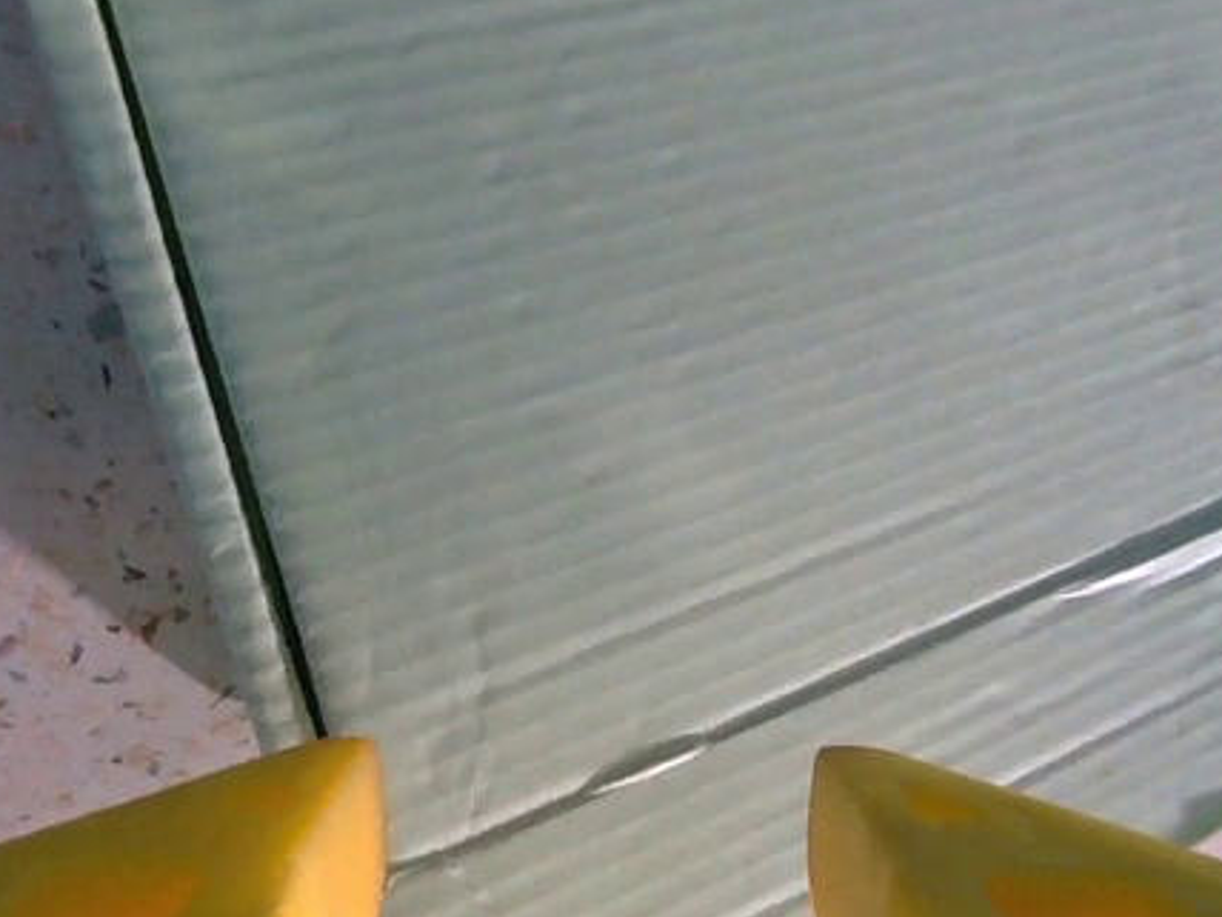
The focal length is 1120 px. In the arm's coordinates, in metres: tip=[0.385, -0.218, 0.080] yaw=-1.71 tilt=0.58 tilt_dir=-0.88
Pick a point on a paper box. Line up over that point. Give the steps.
Paper box: at (703, 218)
Where the gripper would land: (508, 721)
Gap right in the picture ≈ 0.022 m
Gap up in the picture ≈ 0.052 m
Picture right, in the arm's axes = (cos(yaw), sin(yaw)) = (cos(-1.71), sin(-1.71)) = (-0.139, -0.990)
Picture up, in the arm's axes = (-sin(yaw), cos(yaw)) = (0.990, -0.139)
Move = gap right · picture right + gap up · picture up = 0.022 · (-0.139, -0.990) + 0.052 · (0.990, -0.139) = (0.048, -0.029) m
New position = tip + move = (0.385, -0.218) + (0.048, -0.029) = (0.433, -0.247) m
Distance to move = √(0.048² + (-0.029)²) = 0.056 m
Already lined up (within 0.02 m)? 0.056 ≥ 0.02, so no
